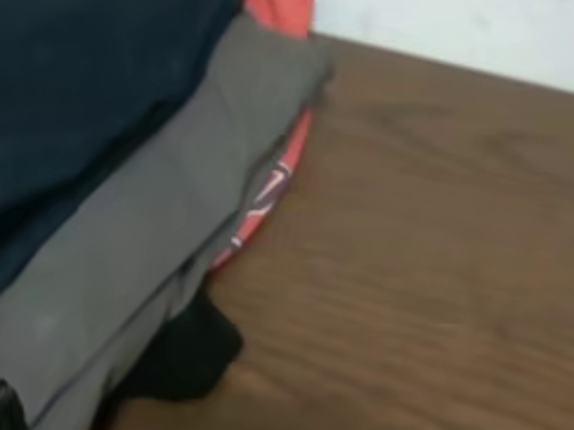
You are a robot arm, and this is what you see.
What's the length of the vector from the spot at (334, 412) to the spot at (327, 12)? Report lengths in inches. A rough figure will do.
14 in

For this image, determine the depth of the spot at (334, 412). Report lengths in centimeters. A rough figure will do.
36 cm

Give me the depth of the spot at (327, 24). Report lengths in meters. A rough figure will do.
0.62 m

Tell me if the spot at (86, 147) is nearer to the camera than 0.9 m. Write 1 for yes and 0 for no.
1

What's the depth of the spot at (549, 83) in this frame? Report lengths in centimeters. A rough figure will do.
61 cm

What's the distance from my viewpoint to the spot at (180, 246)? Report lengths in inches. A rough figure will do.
15 in

